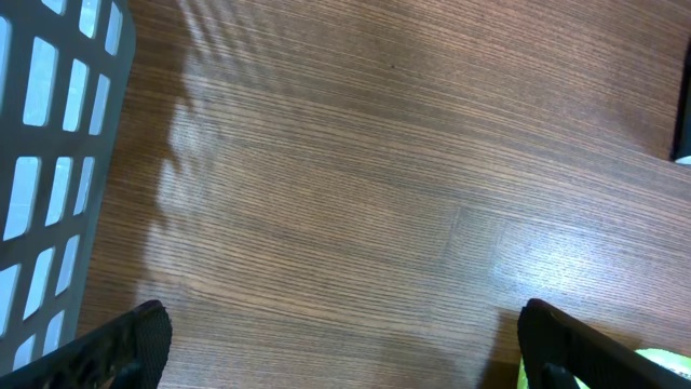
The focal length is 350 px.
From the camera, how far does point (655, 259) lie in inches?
10.65

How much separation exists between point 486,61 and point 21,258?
271 millimetres

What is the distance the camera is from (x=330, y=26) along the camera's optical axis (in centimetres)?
21.9

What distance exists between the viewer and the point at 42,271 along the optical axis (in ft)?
0.514

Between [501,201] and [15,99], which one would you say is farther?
[501,201]

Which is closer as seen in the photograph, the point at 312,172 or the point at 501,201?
the point at 312,172

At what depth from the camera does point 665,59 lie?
0.258 metres

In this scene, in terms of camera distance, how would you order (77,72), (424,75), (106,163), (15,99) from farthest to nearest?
(424,75) → (106,163) → (77,72) → (15,99)

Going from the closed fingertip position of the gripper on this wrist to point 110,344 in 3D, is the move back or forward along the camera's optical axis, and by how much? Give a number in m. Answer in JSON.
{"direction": "back", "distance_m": 0.022}

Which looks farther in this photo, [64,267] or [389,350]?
[389,350]

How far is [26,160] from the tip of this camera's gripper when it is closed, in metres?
0.131

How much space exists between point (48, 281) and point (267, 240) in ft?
0.356

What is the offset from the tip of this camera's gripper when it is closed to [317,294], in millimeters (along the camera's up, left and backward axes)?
(-31, 19, -136)

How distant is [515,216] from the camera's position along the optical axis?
249 millimetres

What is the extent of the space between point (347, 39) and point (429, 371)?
9.15 inches

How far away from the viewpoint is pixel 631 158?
0.260m

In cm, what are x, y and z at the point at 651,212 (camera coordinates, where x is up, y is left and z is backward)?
(-1.3, -23.3, -26.6)

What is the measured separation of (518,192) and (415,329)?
12.0 centimetres

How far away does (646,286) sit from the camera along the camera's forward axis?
0.889ft

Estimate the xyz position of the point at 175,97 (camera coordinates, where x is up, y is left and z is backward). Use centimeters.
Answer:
(5.8, 10.3, -20.8)

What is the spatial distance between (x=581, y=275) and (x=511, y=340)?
7.3 centimetres

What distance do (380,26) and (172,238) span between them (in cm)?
18.6

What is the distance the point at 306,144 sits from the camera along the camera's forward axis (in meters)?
0.222

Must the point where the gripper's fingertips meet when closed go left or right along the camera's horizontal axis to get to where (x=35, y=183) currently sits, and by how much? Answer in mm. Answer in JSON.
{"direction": "left", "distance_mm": 122}

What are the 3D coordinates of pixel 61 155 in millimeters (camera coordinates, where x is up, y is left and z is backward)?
(18, 125, -151)

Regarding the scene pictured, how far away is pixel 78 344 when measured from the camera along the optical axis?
6.9 centimetres

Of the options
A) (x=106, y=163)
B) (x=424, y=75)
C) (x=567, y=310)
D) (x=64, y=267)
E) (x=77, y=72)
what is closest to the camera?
(x=77, y=72)
